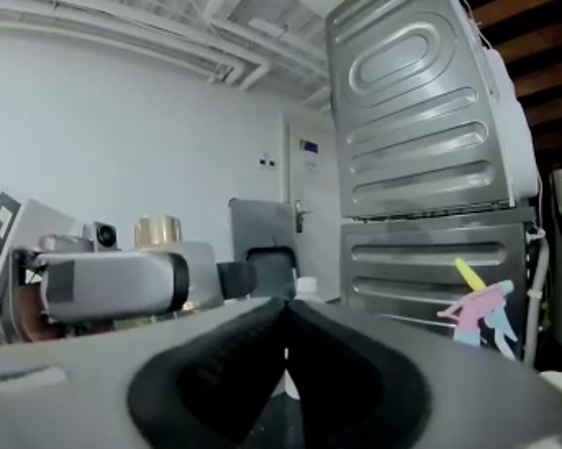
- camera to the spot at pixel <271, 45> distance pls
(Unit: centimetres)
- The spot at pixel <271, 45> sits about 167.5 centimetres away.
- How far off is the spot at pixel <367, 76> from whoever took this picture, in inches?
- Maybe 25.9 inches.
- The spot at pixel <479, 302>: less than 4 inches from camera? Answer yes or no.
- no
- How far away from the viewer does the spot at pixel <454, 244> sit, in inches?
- Somewhere near 20.0 inches.
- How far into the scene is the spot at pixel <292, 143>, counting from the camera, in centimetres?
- 253.6 centimetres or so.
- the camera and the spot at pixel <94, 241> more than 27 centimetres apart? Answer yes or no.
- no
